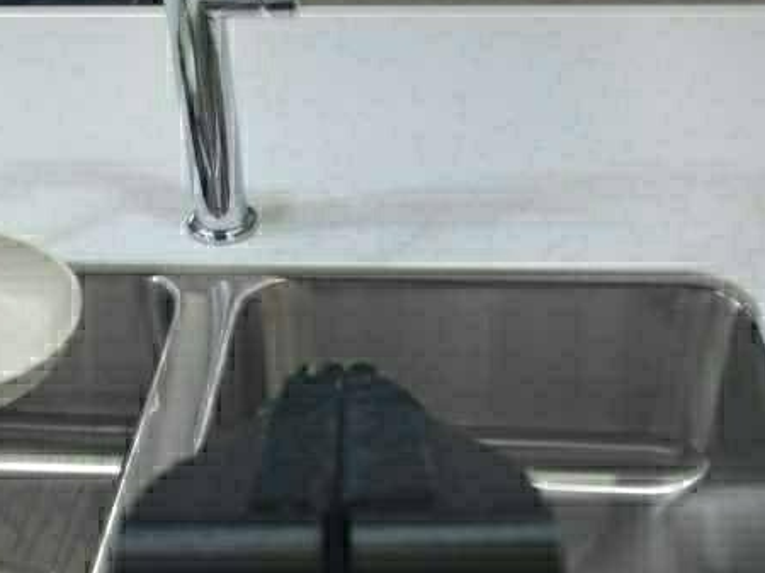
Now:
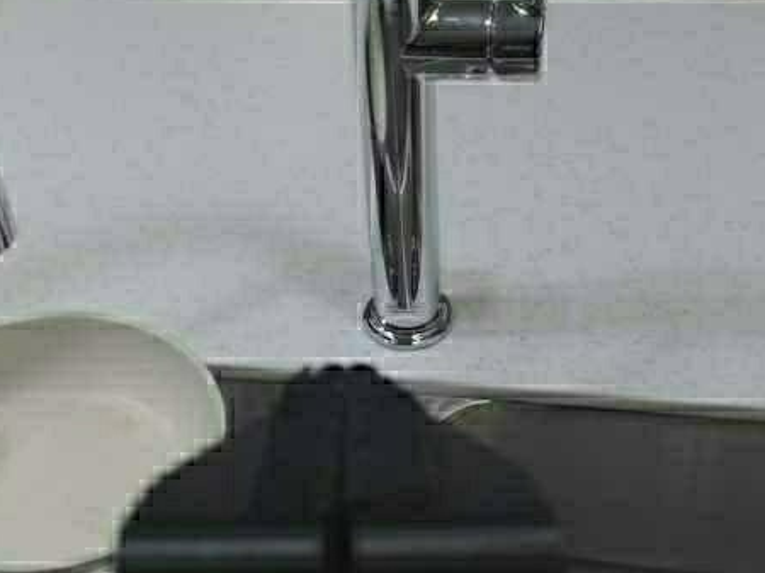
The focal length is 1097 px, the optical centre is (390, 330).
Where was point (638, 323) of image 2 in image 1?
[401, 220]
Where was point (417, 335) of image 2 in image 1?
[229, 234]
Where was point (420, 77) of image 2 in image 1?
[214, 14]
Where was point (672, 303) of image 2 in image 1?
[428, 206]
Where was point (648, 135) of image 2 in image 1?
[419, 98]
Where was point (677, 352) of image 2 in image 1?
[429, 237]
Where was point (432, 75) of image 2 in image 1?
[222, 13]
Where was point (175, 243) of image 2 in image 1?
[35, 182]
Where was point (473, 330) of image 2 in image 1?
[273, 229]
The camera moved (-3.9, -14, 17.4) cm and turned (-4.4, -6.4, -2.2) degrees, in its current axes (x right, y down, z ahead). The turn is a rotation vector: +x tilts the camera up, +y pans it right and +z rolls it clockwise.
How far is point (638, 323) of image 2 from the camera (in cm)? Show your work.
Same point in image 1: (401, 220)
Lens distortion: small
Without the rotation = (401, 220) rotated by (4.4, 6.4, 2.2) degrees = (531, 136)
Disparity in y = 136 - 323 = -187 px
Pixels from centre = 136 - 330 = -194 px
Depth = (focal length × move down - pixels from centre × move ahead) / disparity = (1097 × (-14) - (-194) × 17.4) / (-187) = (-15358 - (-3375.6)) / (-187) = -11982.4 / (-187) = 64.1 cm
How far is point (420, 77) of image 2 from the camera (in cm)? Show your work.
Same point in image 1: (214, 14)
Lens distortion: small
Without the rotation = (214, 14) rotated by (4.4, 6.4, 2.2) degrees = (349, -80)
Disparity in y = -80 - 77 = -157 px
Pixels from centre = -80 - 330 = -410 px
Depth = (focal length × move down - pixels from centre × move ahead) / disparity = (1097 × (-14) - (-410) × 17.4) / (-157) = (-15358 - (-7134)) / (-157) = -8224 / (-157) = 52.4 cm
